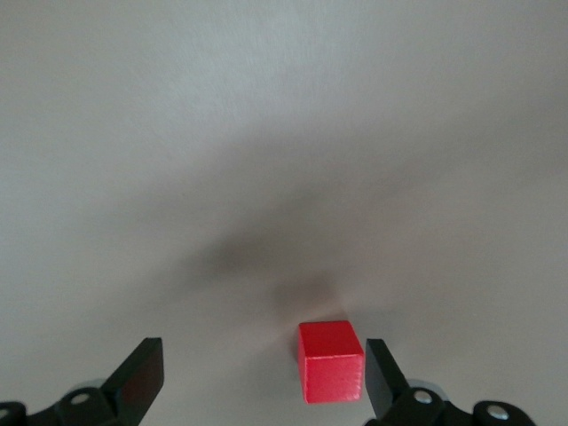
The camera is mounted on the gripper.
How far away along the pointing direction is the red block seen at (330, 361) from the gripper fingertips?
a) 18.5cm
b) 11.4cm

b

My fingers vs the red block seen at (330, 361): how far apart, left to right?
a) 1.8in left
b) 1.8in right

b

